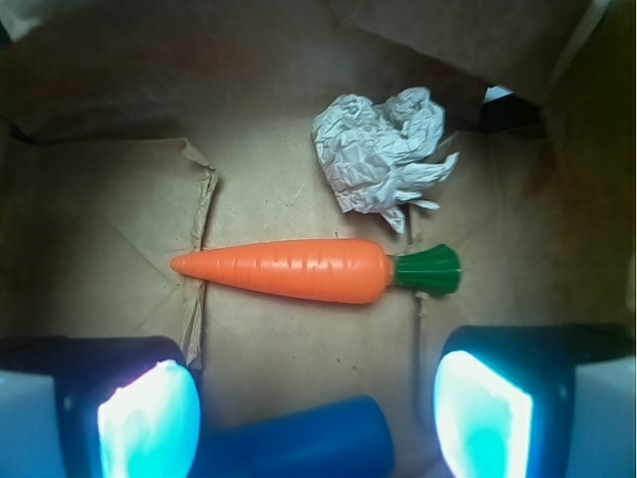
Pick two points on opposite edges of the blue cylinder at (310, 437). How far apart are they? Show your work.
Real size ≈ 7.5 cm
Opposite edges: (205, 437), (390, 437)
Size in the image = 390 − 205 = 185 px
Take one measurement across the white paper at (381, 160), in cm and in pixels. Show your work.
Real size ≈ 5.0 cm
Opposite edges: (325, 177), (437, 145)
Size in the image = √((437 − 325)² + (177 − 145)²) = 116 px
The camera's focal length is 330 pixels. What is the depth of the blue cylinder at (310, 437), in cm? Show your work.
Depth = focal length × real size ÷ size in the image = 330 × 7.5 ÷ 185 = 13.4 cm
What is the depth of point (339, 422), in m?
0.13
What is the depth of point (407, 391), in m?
0.15
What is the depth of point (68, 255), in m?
0.15
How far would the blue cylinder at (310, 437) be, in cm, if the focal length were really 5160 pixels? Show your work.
Depth = focal length × real size ÷ size in the image = 5160 × 7.5 ÷ 185 = 209.2 cm
